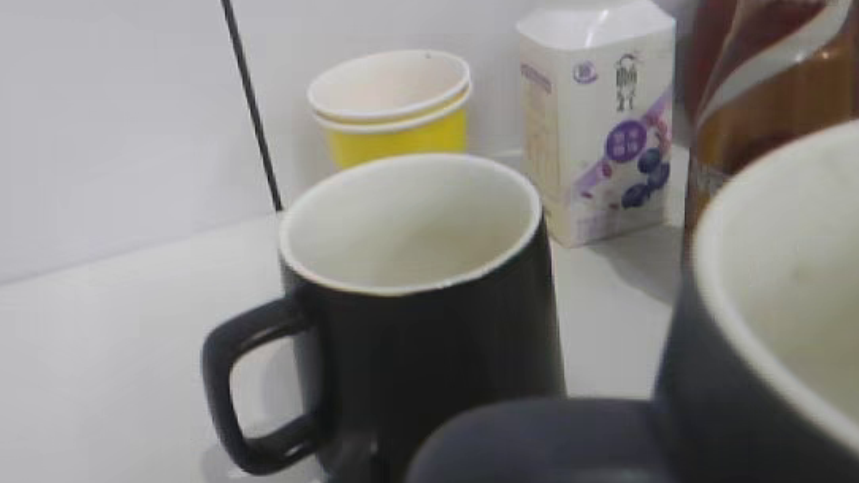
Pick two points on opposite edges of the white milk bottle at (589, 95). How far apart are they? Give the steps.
Actual size: about 6.5 cm
Edges: (522, 95), (672, 95)
Apparent size = 672 - 522 = 150 px
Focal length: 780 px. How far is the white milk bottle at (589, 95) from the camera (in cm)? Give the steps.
Depth = focal length * actual size / apparent size = 780 * 6.5 / 150 = 33.8 cm
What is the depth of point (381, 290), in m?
0.205
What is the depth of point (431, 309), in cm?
20.5
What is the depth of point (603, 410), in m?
0.083
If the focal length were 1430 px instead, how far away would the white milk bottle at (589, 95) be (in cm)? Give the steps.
Depth = focal length * actual size / apparent size = 1430 * 6.5 / 150 = 62.0 cm
